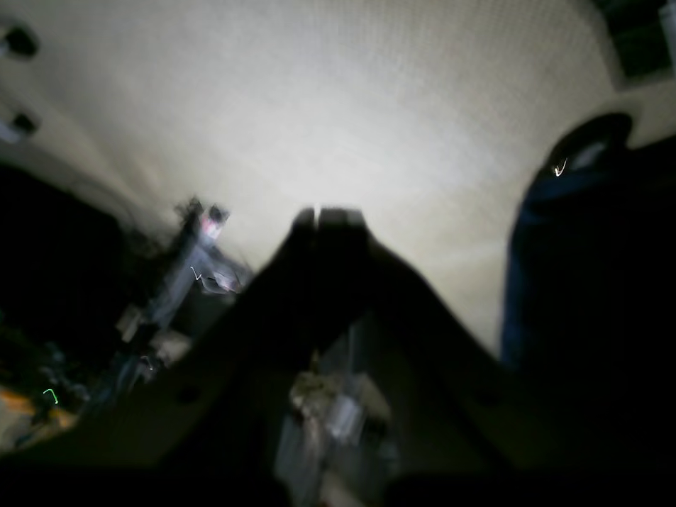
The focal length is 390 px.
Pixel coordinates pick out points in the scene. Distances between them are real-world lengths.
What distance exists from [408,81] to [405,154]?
14.8cm

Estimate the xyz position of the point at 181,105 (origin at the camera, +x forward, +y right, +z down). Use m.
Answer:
(0.863, -0.346, -0.329)

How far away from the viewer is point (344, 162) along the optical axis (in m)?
0.83

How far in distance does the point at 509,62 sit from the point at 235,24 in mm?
453

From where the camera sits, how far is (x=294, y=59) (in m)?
0.68

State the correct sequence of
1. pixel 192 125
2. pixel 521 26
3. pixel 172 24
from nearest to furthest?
1. pixel 521 26
2. pixel 172 24
3. pixel 192 125

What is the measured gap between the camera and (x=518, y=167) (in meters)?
0.69

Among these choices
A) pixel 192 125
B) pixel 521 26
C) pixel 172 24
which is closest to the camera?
pixel 521 26

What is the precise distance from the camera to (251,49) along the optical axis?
69.3 centimetres

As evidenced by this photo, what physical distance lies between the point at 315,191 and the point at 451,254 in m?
0.36

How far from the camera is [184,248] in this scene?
130.6 cm

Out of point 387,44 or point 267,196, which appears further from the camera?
point 267,196

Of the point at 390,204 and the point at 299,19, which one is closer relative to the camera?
the point at 299,19

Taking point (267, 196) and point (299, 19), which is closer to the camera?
point (299, 19)

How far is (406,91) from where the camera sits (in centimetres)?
65.2

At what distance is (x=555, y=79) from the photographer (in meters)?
0.56

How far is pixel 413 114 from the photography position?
2.241 ft

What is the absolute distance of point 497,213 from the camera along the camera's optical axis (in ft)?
2.61

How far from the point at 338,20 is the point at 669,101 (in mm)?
488

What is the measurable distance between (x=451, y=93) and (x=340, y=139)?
23.5 cm

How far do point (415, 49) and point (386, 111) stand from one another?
123 mm

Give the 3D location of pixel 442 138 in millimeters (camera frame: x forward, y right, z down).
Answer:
(702, 188, -208)

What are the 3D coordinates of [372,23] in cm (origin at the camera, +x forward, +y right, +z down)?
(58.6, 5.2, -34.9)
